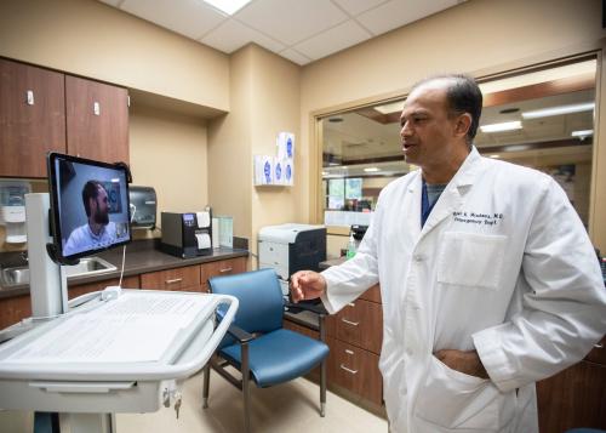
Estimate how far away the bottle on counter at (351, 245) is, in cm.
246.1
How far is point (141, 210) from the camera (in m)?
2.537
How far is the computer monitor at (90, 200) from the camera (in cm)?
95.1
